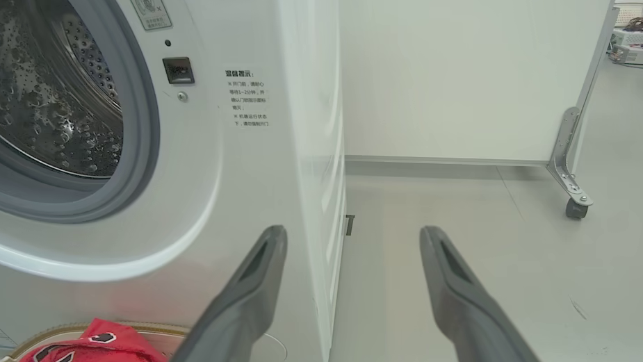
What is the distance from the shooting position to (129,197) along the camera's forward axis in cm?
36.5

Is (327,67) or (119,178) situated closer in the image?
(119,178)

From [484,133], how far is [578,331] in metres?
0.513

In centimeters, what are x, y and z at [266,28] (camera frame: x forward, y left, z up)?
(24.6, 3.7, 10.5)

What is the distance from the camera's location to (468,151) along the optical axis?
0.918m

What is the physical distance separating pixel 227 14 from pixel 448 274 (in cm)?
23.1

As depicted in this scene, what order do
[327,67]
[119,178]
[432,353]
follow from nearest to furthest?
[119,178], [327,67], [432,353]

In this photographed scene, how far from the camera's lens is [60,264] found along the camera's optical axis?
43.0 cm

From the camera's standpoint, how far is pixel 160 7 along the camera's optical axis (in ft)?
0.856

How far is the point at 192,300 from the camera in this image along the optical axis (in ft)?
1.364

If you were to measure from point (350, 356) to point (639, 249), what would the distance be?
0.681 meters

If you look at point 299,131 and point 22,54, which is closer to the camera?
point 299,131

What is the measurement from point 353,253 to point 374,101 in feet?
1.287

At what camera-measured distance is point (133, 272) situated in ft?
1.318

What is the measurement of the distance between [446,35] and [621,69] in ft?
6.240

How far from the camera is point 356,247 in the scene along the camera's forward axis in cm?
75.6

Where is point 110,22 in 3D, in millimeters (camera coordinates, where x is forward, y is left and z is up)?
(269, 158, 119)

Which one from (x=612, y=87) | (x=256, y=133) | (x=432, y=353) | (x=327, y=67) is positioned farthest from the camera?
(x=612, y=87)

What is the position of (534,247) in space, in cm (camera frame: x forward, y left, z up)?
(72.2, -47.1, -14.5)

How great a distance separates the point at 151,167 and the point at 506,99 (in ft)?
2.643

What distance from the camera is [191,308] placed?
0.424 meters

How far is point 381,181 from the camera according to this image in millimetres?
988

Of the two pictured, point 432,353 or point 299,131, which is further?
point 432,353
